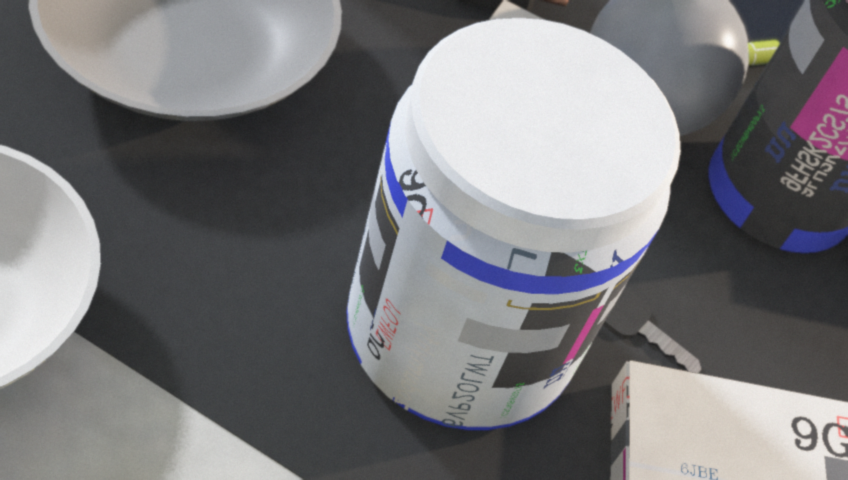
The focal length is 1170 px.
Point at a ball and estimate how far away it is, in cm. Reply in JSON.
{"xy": [682, 52], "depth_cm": 45.9}
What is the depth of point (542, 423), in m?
0.42
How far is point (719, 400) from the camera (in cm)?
41.6
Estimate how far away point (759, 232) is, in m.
0.48
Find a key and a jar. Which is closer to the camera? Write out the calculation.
Key: pixel (637, 322), depth ≈ 44.8 cm
Jar: pixel (507, 219), depth ≈ 31.6 cm
Comparison: 31.6 < 44.8
Answer: jar
